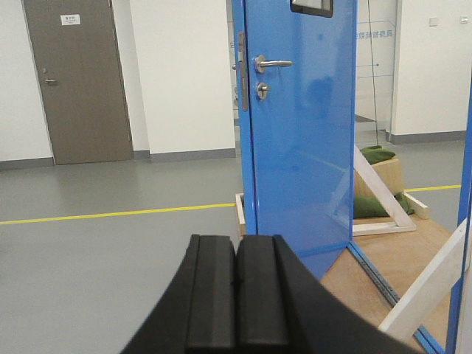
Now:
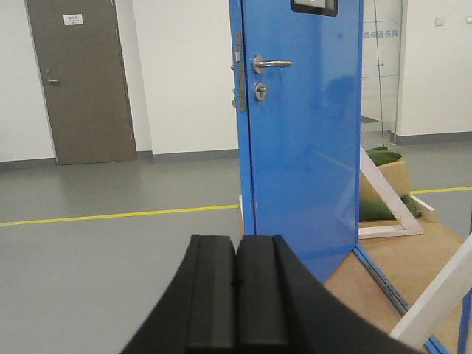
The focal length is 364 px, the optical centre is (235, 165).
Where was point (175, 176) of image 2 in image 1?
[173, 175]
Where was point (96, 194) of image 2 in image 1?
[94, 193]
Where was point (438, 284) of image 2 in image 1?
[426, 276]
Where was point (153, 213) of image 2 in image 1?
[151, 212]
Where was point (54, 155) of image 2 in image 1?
[51, 155]
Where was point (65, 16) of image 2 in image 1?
[62, 16]
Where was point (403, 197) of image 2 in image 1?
[396, 195]
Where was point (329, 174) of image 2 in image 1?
[323, 172]
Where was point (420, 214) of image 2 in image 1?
[413, 212]
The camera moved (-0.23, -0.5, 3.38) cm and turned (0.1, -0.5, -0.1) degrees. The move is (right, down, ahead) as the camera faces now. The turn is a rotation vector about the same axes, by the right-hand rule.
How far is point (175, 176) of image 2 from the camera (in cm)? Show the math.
Same point in image 1: (173, 175)
Lens distortion: small
With the camera's turn undone = (173, 175) rotated by (-0.1, 0.5, 0.1) degrees = (176, 176)
Disparity in x = 176 - 175 = 1 px, too small to triangulate
Estimated depth ≈ 343.3 cm
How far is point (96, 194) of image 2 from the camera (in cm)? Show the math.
Same point in image 1: (94, 193)
Lens distortion: small
With the camera's turn undone = (94, 193) rotated by (-0.1, 0.5, 0.1) degrees = (98, 193)
Disparity in x = 98 - 96 = 2 px, too small to triangulate
Estimated depth ≈ 308.5 cm
